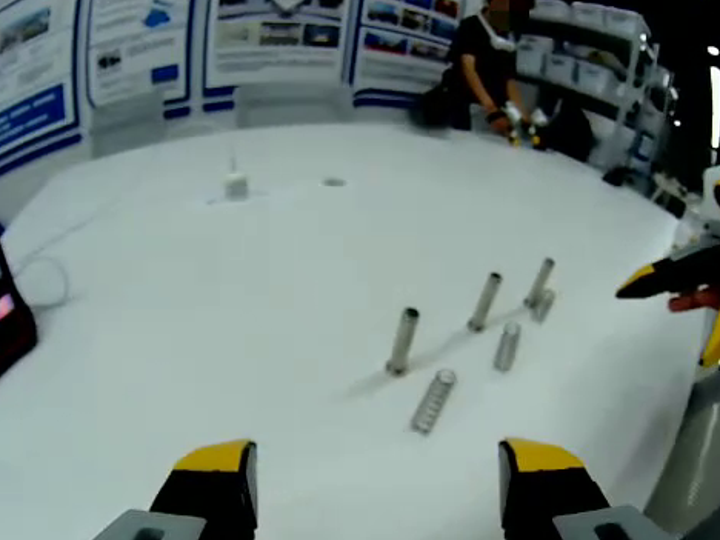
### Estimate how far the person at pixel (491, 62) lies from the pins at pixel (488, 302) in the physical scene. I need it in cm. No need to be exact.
154 centimeters

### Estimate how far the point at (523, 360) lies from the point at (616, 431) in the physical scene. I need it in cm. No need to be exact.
11 centimeters

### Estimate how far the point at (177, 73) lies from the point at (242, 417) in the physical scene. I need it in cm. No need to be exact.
210 centimeters

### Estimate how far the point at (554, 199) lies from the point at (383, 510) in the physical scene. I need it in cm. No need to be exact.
77 centimeters

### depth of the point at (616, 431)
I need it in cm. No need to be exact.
19 centimeters

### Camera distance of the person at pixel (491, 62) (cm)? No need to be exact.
126 centimeters

